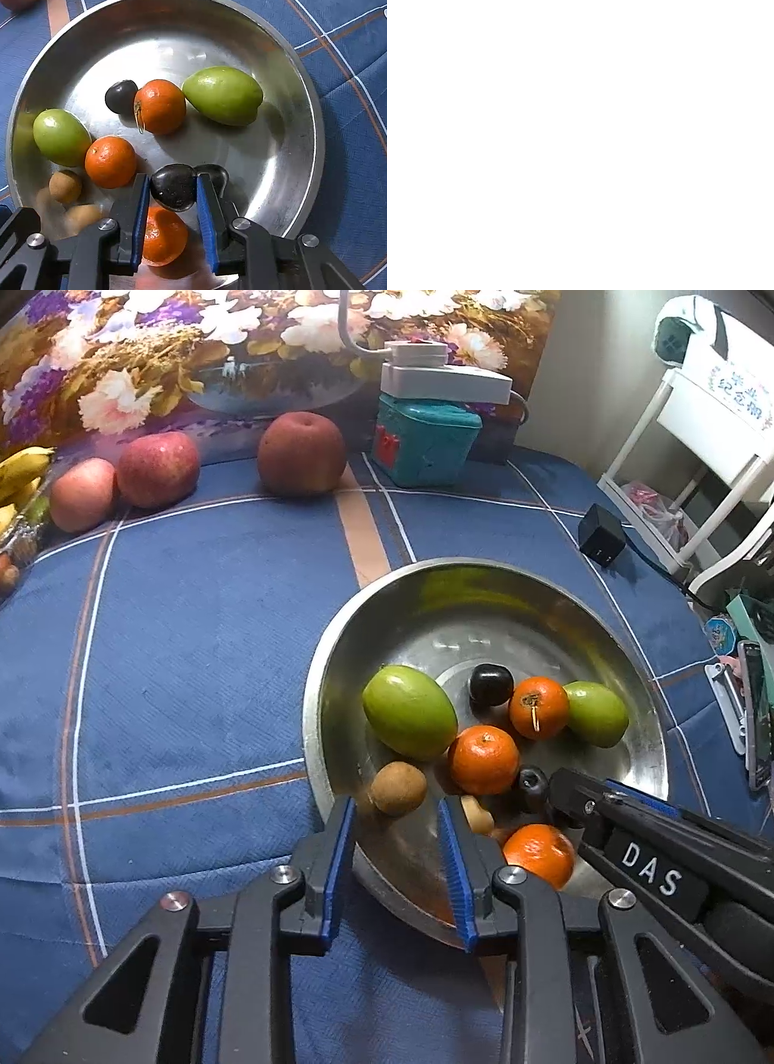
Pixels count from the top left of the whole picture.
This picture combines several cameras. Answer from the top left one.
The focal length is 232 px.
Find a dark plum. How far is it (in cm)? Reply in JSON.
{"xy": [173, 186], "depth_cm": 11.4}
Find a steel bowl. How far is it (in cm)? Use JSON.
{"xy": [303, 104], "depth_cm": 13.4}
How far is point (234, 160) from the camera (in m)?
0.158
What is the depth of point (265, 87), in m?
0.162
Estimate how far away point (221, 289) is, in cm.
10.8
